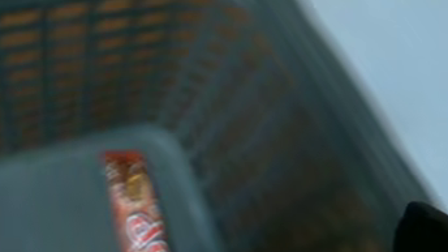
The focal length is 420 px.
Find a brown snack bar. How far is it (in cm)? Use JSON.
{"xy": [138, 220], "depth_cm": 45.2}
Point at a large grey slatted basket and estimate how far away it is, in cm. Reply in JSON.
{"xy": [13, 64], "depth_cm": 34.2}
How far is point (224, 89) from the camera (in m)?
0.407
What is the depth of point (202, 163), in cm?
47.9
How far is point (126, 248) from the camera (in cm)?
43.3
